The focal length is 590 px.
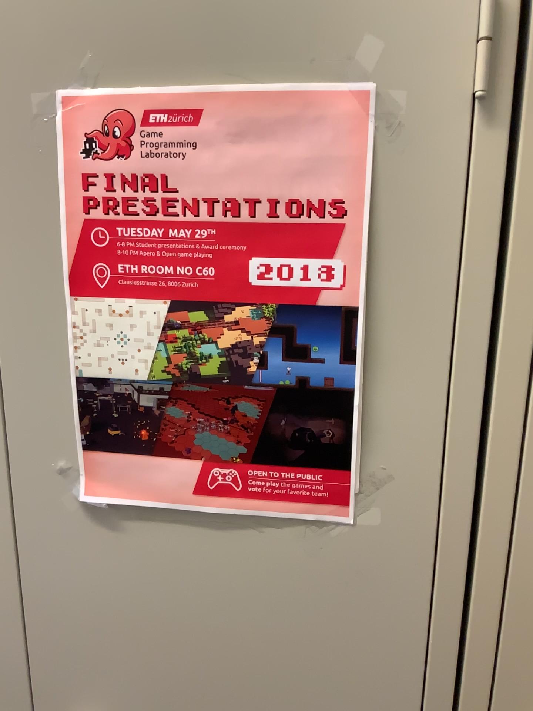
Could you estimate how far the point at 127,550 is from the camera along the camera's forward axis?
67 centimetres

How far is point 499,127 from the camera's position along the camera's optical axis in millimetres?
509

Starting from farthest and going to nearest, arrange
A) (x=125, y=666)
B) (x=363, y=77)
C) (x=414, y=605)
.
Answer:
(x=125, y=666) → (x=414, y=605) → (x=363, y=77)

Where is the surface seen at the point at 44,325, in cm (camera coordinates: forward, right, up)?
(62, -23, 2)

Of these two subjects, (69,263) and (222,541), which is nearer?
(69,263)

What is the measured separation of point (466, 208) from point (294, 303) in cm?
18

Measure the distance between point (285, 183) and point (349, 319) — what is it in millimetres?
140

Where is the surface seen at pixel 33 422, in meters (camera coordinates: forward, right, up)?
(0.65, -0.26, -0.08)

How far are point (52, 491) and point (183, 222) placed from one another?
0.34 meters

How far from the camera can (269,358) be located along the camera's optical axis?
58 cm

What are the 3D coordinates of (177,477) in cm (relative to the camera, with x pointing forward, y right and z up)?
(63, -9, -14)

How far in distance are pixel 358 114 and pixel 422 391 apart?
0.26 metres

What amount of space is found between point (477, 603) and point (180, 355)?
40cm

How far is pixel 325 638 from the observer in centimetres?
65

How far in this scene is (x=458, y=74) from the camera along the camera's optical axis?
1.66 feet

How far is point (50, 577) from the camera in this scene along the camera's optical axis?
27.4 inches

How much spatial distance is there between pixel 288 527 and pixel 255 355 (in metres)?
0.19

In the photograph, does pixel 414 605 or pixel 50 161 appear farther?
pixel 414 605

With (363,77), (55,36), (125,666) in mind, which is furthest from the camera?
(125,666)

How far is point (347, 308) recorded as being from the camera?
56 centimetres

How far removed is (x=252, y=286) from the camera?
570mm

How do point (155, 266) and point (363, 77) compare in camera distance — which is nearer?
point (363, 77)

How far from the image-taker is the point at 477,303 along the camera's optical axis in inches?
21.6
